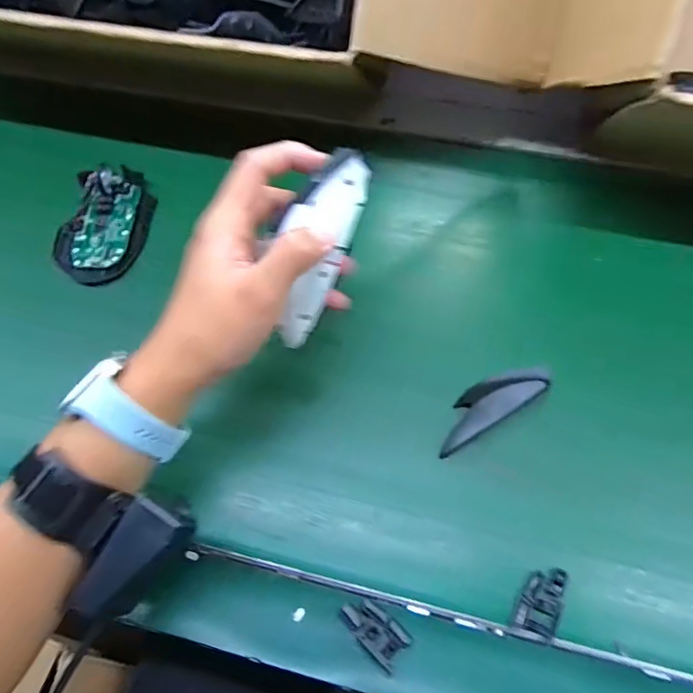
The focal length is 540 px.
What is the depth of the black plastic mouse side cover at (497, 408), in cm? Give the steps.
Opposite edges: (439, 452), (551, 380)
True size ≈ 9.3 cm
Size in the image = √((551 − 439)² + (452 − 380)²) = 133 px
Distance = focal length × true size ÷ size in the image = 540 × 9.3 ÷ 133 = 37.8 cm
